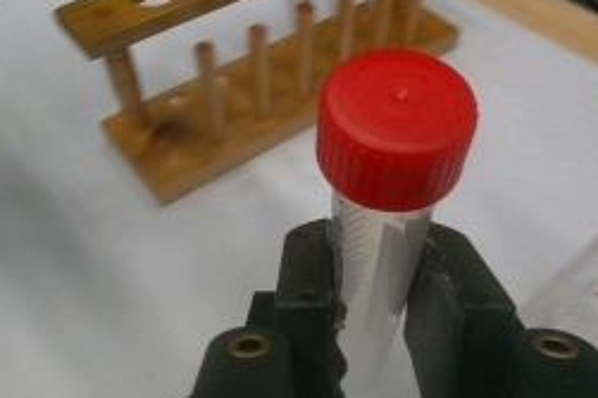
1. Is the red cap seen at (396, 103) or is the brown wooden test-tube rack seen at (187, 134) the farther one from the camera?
The brown wooden test-tube rack is further away.
